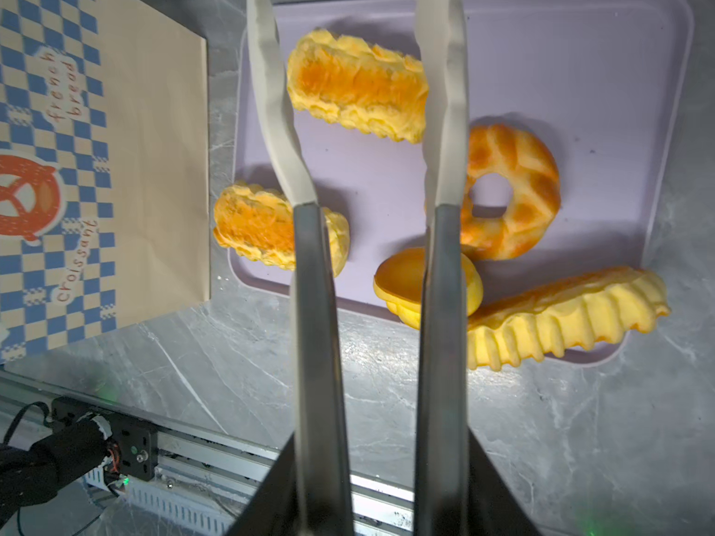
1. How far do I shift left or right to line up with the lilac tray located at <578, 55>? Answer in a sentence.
Measured left/right from the fingertips, the lilac tray located at <578, 55> sits 6.2in to the right.
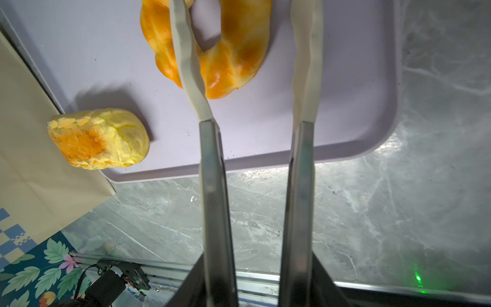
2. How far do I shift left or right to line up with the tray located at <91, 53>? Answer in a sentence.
Measured left/right from the fingertips, the tray located at <91, 53> sits 7.3in to the left.
